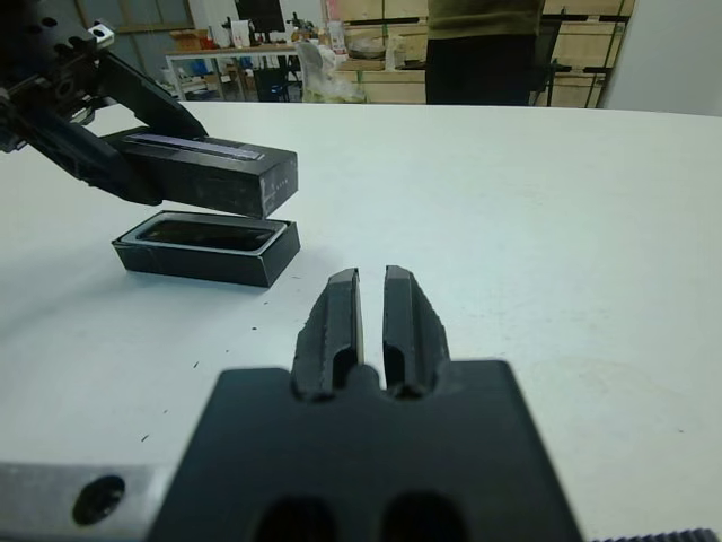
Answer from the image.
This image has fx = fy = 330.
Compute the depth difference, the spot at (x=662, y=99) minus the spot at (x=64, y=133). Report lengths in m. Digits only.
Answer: 1.75
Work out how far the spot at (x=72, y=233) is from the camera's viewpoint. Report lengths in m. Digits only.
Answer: 0.28
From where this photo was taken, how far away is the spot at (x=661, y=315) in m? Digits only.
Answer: 0.18
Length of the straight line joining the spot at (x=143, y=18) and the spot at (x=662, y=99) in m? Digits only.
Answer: 4.97
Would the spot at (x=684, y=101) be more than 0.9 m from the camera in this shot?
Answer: Yes.
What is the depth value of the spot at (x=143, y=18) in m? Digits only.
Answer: 3.62
